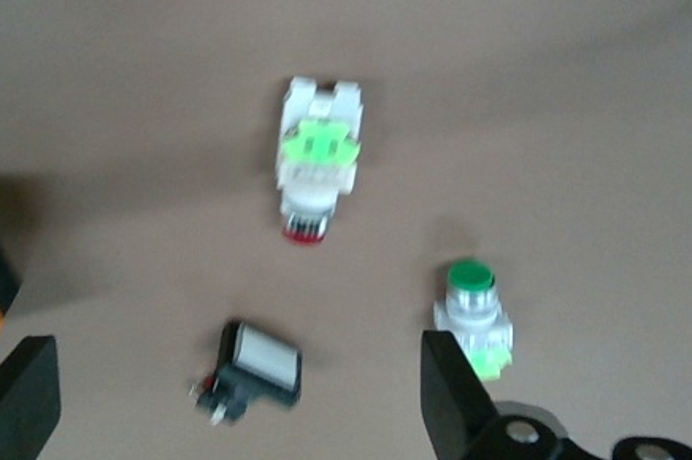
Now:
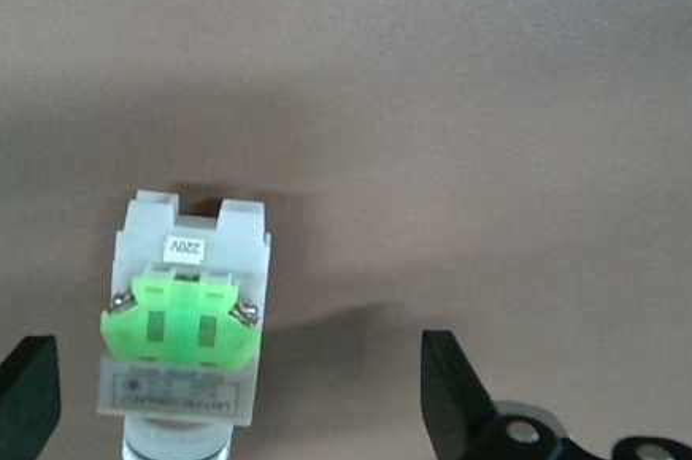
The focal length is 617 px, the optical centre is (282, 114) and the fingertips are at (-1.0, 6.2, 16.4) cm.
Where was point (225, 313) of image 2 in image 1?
[342, 138]
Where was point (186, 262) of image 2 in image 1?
[321, 114]
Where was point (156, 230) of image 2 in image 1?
[306, 99]
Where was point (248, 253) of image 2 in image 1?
[351, 109]
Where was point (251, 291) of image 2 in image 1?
[353, 128]
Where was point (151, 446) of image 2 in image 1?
[300, 202]
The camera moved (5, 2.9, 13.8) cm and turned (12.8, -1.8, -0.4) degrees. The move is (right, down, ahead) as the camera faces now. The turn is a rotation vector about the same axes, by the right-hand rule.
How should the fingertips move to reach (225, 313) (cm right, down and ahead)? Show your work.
Same point in image 1: (342, 138)
Lens distortion: small
Without the rotation = (342, 138) rotated by (-12.8, 1.8, 0.4) degrees = (363, 281)
Parallax in x = 363 - 225 = 138 px
Pixels from centre = 363 - 282 = 81 px
Depth = (focal length * move right - pixels from centre * move ahead) / parallax = (617 * 5 - 81 * 13.8) / 138 = (3085 - 1117.8) / 138 = 1967.2 / 138 = 14.3 cm
Right of the camera = (x - centre x) * depth / focal length = (225 - 282) * 14.3 / 617 = -1.3 cm
Down from the camera = (y - centre y) * depth / focal length = (313 - 114) * 14.3 / 617 = 4.6 cm
Offset = (right, down, depth) - fingertips = (-1.3, 4.6, 14.3) - (-1.0, 6.2, 16.4) = (-0.3, -1.6, -2.1) cm
Would the fingertips close on that exact spot? no
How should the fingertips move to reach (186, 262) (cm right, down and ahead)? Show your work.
Same point in image 1: (321, 114)
Lens distortion: small
Without the rotation = (321, 114) rotated by (-12.8, 1.8, 0.4) degrees = (341, 255)
Parallax in x = 341 - 186 = 155 px
Pixels from centre = 341 - 282 = 59 px
Depth = (focal length * move right - pixels from centre * move ahead) / parallax = (617 * 5 - 59 * 13.8) / 155 = (3085 - 814.2) / 155 = 2270.8 / 155 = 14.7 cm
Right of the camera = (x - centre x) * depth / focal length = (186 - 282) * 14.7 / 617 = -2.3 cm
Down from the camera = (y - centre y) * depth / focal length = (262 - 114) * 14.7 / 617 = 3.5 cm
Offset = (right, down, depth) - fingertips = (-2.3, 3.5, 14.7) - (-1.0, 6.2, 16.4) = (-1.3, -2.7, -1.7) cm
Would the fingertips close on that exact spot? no
